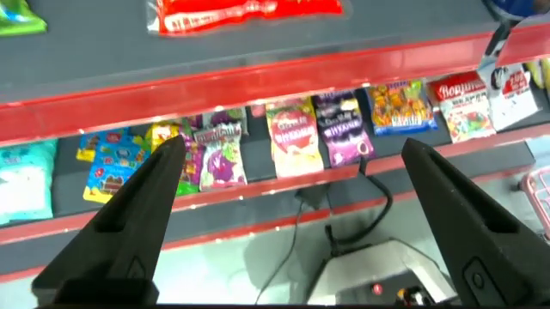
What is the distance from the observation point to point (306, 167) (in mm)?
655

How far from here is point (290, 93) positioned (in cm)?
28.5

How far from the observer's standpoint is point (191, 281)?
0.990 meters

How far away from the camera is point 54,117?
25.2 cm

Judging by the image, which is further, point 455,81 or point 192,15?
point 455,81

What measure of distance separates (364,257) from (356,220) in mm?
192

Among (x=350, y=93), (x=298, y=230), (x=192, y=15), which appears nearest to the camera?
(x=192, y=15)

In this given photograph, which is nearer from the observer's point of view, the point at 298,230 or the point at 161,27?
the point at 161,27

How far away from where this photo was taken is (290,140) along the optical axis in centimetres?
65.5

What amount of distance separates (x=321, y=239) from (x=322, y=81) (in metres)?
0.858

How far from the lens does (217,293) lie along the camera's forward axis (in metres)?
0.987

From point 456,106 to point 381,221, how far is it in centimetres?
53.1

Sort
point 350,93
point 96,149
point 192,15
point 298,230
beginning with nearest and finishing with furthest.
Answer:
1. point 192,15
2. point 96,149
3. point 350,93
4. point 298,230

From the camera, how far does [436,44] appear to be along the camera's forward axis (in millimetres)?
279

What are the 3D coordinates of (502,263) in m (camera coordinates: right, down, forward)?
(0.059, 0.027, 0.074)

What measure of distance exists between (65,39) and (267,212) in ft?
2.699

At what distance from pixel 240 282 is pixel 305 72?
35.69 inches

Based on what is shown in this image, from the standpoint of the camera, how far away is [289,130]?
0.655 metres

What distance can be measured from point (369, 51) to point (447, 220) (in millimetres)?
219

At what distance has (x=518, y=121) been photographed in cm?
73.0

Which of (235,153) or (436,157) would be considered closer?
(436,157)

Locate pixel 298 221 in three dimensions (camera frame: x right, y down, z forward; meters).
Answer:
(0.081, 0.213, 1.019)

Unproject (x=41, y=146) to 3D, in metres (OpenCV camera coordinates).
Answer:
(-0.544, -0.039, 0.643)
